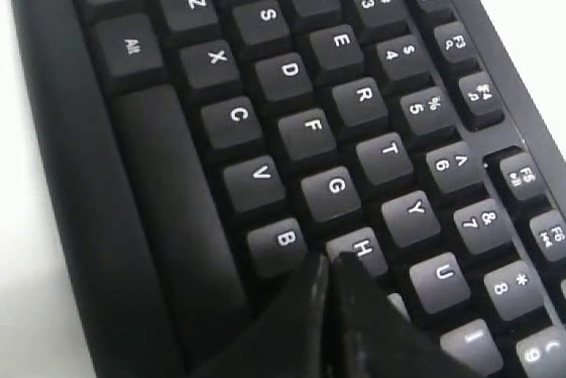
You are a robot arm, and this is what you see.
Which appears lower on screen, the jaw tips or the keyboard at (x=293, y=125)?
The jaw tips.
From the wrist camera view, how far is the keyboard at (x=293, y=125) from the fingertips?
5.4 cm.
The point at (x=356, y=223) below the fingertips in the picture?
No.
